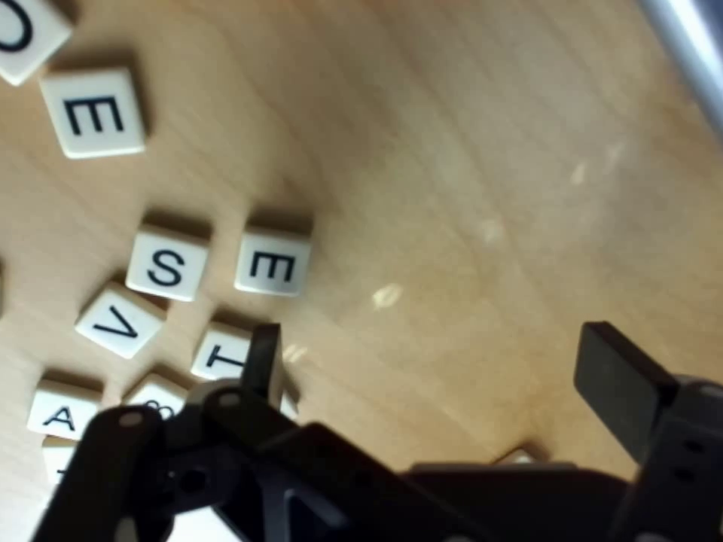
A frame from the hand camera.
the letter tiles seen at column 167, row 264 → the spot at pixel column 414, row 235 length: 6.7 cm
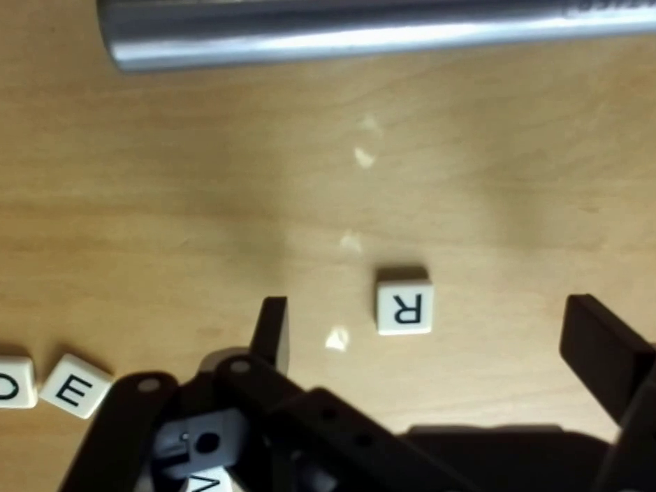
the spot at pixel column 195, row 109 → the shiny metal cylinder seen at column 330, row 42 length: 4.4 cm
